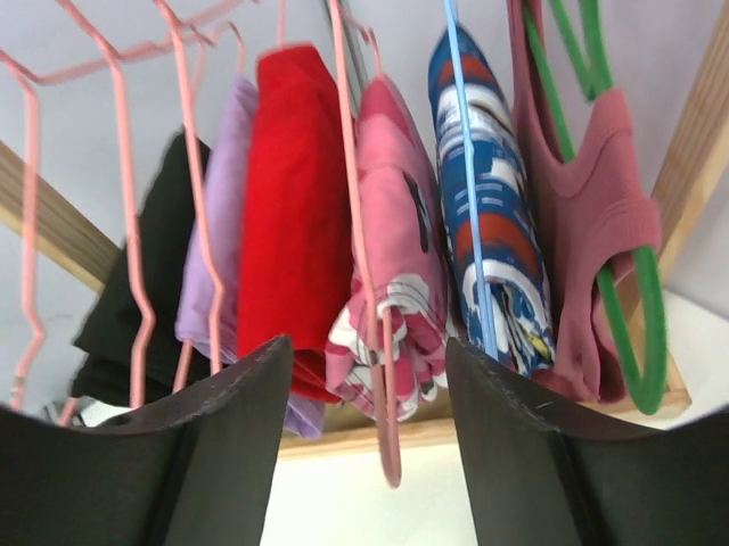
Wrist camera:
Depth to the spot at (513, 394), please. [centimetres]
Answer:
It's roughly 9.5 cm from the lens.
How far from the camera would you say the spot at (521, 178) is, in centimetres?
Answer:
The spot at (521, 178) sits about 33.1 cm away.
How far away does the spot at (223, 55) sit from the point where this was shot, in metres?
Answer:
0.591 m or so.
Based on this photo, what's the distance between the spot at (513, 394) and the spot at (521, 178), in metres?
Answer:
Straight line: 0.268 m.
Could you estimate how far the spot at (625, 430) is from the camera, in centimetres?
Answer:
Estimated at 7.4 cm.
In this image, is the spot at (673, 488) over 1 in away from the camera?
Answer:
yep
